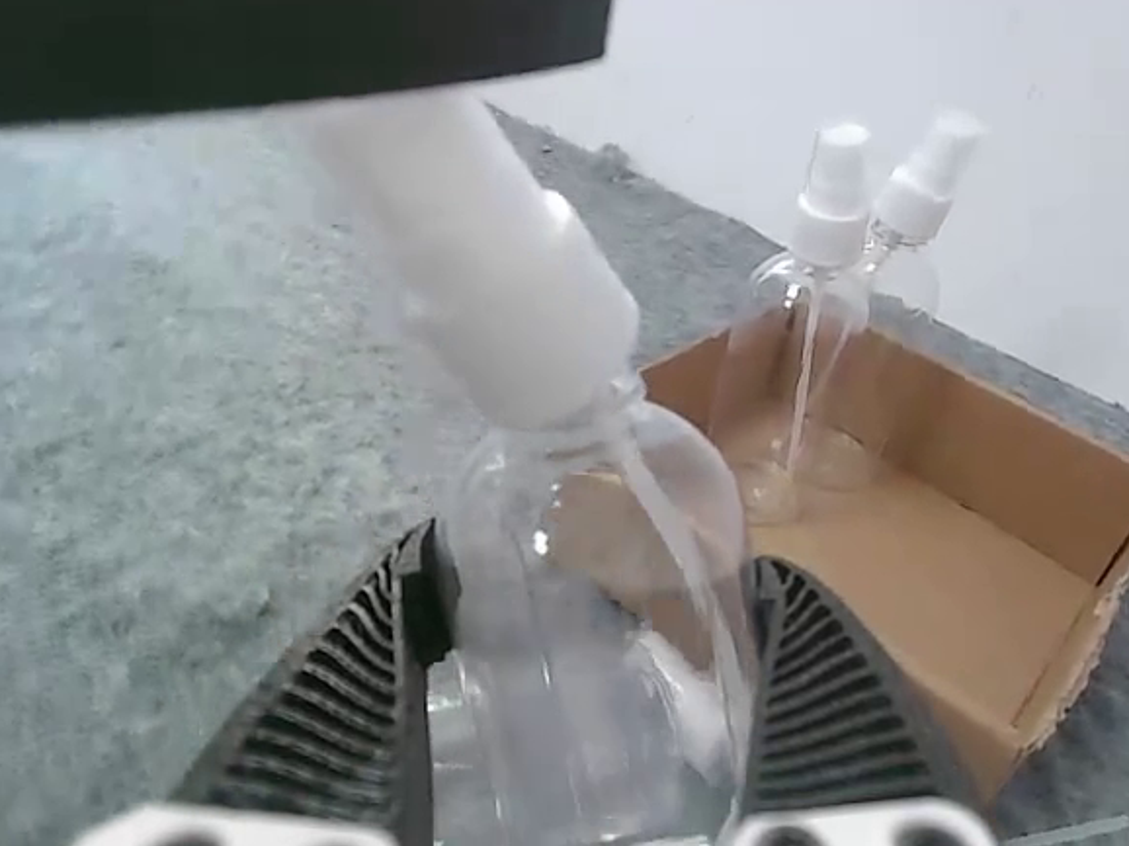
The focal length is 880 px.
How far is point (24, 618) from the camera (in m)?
0.247
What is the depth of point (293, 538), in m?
0.287
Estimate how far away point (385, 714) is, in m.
0.092
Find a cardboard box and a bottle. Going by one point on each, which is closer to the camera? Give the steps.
Cardboard box: pixel (987, 557), depth ~ 33.7 cm
Bottle: pixel (805, 288), depth ~ 28.3 cm
Depths: 28.3 < 33.7
Answer: bottle
